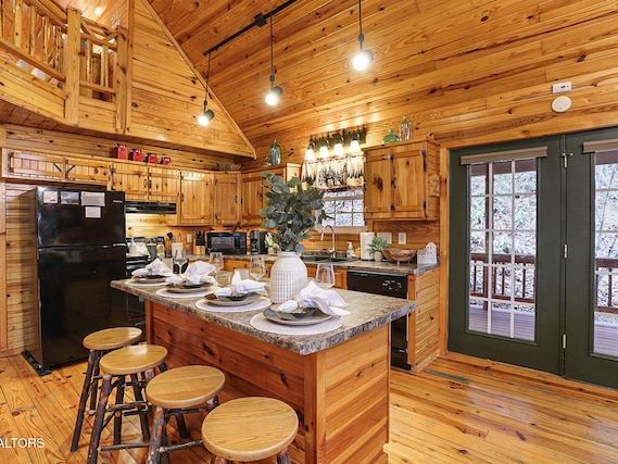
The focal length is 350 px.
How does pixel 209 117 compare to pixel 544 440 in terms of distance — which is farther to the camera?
pixel 209 117

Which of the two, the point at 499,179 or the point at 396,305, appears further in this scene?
the point at 499,179

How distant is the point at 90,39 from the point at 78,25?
9.0 inches

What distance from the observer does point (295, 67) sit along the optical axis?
12.9 ft

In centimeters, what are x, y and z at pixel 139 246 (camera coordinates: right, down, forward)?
(-212, 18, 424)

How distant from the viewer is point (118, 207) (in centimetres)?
365

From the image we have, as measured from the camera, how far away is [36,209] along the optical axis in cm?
313

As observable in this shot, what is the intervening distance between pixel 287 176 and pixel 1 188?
123 inches

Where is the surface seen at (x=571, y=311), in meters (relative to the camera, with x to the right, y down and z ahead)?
(2.21, 0.67, 3.01)

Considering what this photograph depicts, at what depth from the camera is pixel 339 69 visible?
3721mm

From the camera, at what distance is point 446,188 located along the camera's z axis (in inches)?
142

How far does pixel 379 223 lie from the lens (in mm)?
4087

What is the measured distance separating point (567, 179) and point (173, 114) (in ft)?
14.4

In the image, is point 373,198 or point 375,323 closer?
point 375,323

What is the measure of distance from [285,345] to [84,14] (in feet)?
19.8

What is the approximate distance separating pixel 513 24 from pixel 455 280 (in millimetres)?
2276

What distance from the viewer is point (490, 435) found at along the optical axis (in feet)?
7.34

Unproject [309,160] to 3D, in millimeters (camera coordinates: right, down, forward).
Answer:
(-5, -951, 4601)

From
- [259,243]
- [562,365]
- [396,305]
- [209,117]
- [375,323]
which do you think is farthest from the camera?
[259,243]

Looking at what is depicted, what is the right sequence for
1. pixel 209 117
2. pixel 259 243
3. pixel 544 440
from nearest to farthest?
1. pixel 544 440
2. pixel 209 117
3. pixel 259 243

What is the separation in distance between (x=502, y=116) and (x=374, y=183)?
4.22 feet

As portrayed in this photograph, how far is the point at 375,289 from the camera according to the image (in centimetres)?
335

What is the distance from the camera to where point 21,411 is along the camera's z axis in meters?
2.43
